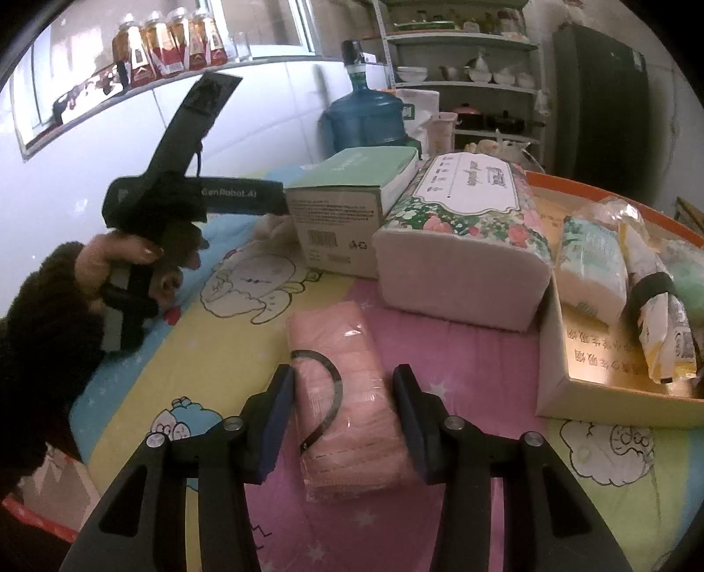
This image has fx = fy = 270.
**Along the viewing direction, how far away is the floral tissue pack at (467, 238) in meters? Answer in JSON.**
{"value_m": 0.10}

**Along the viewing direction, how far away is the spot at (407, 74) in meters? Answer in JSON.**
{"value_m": 1.25}

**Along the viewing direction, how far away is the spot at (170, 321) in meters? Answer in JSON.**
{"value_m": 0.20}

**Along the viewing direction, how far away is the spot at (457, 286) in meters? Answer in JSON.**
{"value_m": 0.12}

